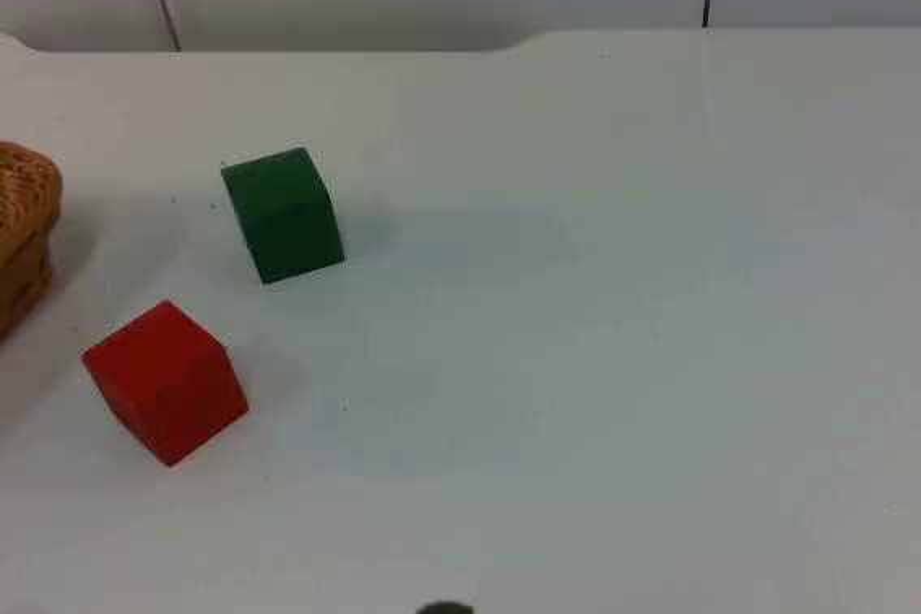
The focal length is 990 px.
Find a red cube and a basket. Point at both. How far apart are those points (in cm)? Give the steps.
Red cube: pixel (164, 376), depth ~ 46.3 cm
Basket: pixel (30, 177), depth ~ 54.3 cm
Difference in the image plane ~ 14.9 cm
Depth difference = 54.3 - 46.3 = 8.0 cm
Distance = sqrt(difference in the image plane**2 + depth difference**2) = sqrt(14.9**2 + 8.0**2) = 16.9 cm
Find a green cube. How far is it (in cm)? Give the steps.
Pixel: (280, 197)
Edges: (266, 157), (304, 271)
Size in the image = sqrt((304 - 266)**2 + (271 - 157)**2) = 120 px
Physical size ~ 6.6 cm
Distance from the camera = focal length * physical size / size in the image = 990 * 6.6 / 120 = 54.5 cm
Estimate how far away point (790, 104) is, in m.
0.664
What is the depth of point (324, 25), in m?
0.747
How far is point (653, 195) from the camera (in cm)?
61.0
